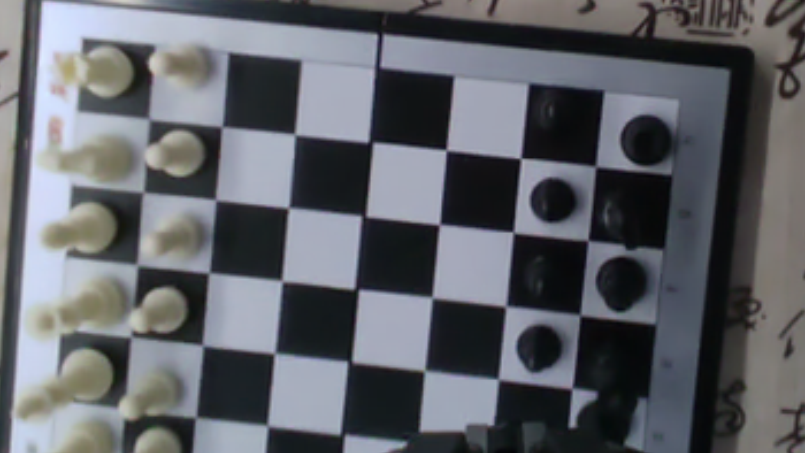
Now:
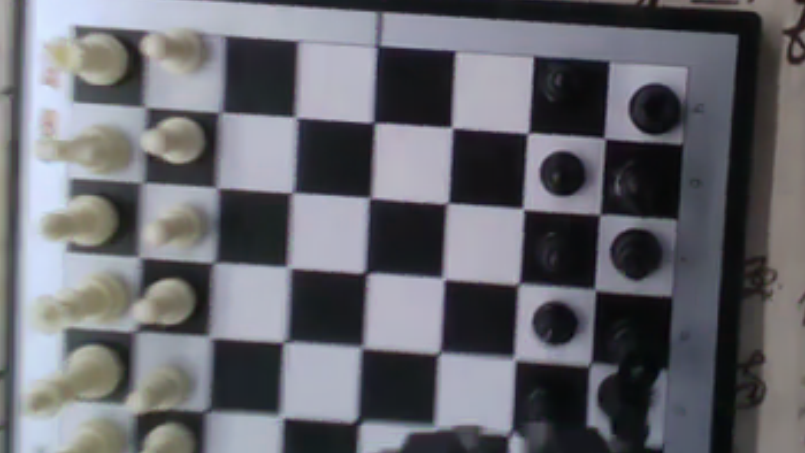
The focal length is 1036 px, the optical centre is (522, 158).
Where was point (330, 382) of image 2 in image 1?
[317, 395]
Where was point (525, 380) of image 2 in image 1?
[508, 400]
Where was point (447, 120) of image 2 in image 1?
[442, 143]
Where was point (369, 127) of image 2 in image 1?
[366, 147]
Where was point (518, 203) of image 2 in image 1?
[508, 227]
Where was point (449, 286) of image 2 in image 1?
[437, 305]
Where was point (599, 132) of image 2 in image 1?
[590, 160]
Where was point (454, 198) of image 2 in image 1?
[446, 220]
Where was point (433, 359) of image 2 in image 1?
[420, 376]
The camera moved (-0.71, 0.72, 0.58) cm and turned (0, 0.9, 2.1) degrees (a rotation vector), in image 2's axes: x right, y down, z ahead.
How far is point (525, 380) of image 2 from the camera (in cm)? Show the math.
Match in image 1: (508, 400)
Lens distortion: small
With the camera's turn undone = (508, 400) rotated by (0, -0.9, -2.1) degrees = (501, 401)
Disparity in x = 501 − 525 = -24 px
Pixels from centre = 501 − 522 = -21 px
Depth = (focal length × move right − pixels from centre × move ahead) / disparity = (1036 × (-0.71) − (-21) × 0.58) / (-24) = (-735.56 − (-12.18)) / (-24) = -723.38 / (-24) = 30.1 cm
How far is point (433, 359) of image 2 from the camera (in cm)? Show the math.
Match in image 1: (420, 376)
Lens distortion: small
With the camera's turn undone = (420, 376) rotated by (0, -0.9, -2.1) degrees = (412, 380)
Disparity in x = 412 − 433 = -21 px
Pixels from centre = 412 − 522 = -110 px
Depth = (focal length × move right − pixels from centre × move ahead) / disparity = (1036 × (-0.71) − (-110) × 0.58) / (-21) = (-735.56 − (-63.8)) / (-21) = -671.76 / (-21) = 32.0 cm
